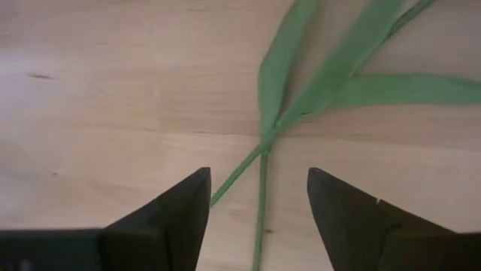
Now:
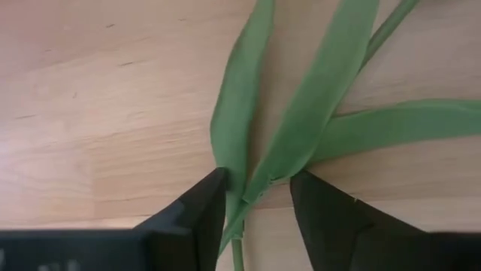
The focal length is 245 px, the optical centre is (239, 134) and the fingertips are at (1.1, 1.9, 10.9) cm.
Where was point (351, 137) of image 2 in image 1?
[367, 92]
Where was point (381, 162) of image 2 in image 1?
[385, 114]
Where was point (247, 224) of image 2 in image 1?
[274, 147]
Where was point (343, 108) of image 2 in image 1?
[366, 70]
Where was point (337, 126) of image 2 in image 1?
[357, 83]
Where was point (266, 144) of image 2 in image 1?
[299, 90]
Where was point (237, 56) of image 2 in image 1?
[291, 17]
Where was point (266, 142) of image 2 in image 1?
[299, 88]
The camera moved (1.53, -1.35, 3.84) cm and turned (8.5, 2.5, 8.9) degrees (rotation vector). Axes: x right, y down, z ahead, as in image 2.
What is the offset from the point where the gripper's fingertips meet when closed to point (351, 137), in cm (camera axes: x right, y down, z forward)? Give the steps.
Same point in image 1: (367, 92)
Lens distortion: small
With the camera's turn undone = (367, 92) rotated by (-8.5, -2.5, -8.9) degrees = (346, 111)
Shift in y = 111 - 137 = -26 px
Pixels from centre = 111 - 134 = -23 px
Depth = (focal length * move down - pixels from centre * move ahead) / shift = (245 * (-1.35) - (-23) * 3.84) / (-26) = (-330.75 - (-88.32)) / (-26) = -242.43 / (-26) = 9.3 cm
Right of the camera = (x - centre x) * depth / focal length = (351 - 239) * 9.3 / 245 = 4.3 cm
Down from the camera = (y - centre y) * depth / focal length = (137 - 134) * 9.3 / 245 = 0.1 cm
Offset = (right, down, depth) - fingertips = (4.3, 0.1, 9.3) - (1.1, 1.9, 10.9) = (3.2, -1.8, -1.6) cm
Would closing now pinch that exact spot? no
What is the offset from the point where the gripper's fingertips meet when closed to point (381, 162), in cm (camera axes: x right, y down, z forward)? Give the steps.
Same point in image 1: (385, 114)
Lens distortion: small
With the camera's turn undone = (385, 114) rotated by (-8.5, -2.5, -8.9) degrees = (368, 129)
Shift in y = 129 - 162 = -33 px
Pixels from centre = 129 - 134 = -5 px
Depth = (focal length * move down - pixels from centre * move ahead) / shift = (245 * (-1.35) - (-5) * 3.84) / (-33) = (-330.75 - (-19.2)) / (-33) = -311.55 / (-33) = 9.4 cm
Right of the camera = (x - centre x) * depth / focal length = (381 - 239) * 9.4 / 245 = 5.4 cm
Down from the camera = (y - centre y) * depth / focal length = (162 - 134) * 9.4 / 245 = 1.1 cm
Offset = (right, down, depth) - fingertips = (5.4, 1.1, 9.4) - (1.1, 1.9, 10.9) = (4.3, -0.8, -1.5) cm
Would closing now pinch that exact spot? maybe
